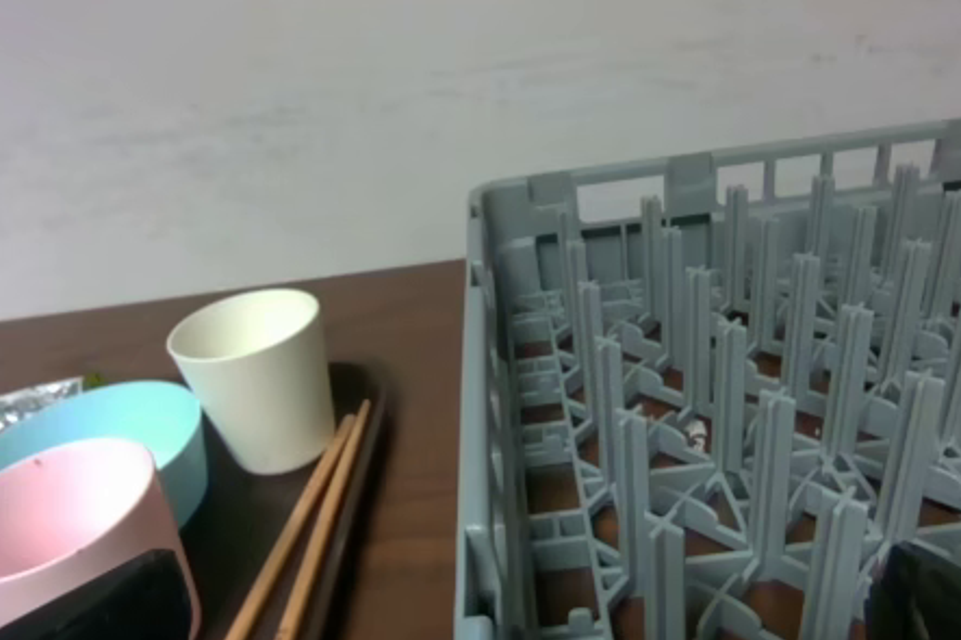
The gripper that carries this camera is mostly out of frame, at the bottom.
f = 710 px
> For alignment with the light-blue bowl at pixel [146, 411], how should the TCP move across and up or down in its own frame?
20.7cm left, 11.9cm down
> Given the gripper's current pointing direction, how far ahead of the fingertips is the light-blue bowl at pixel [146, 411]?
approx. 26.5cm
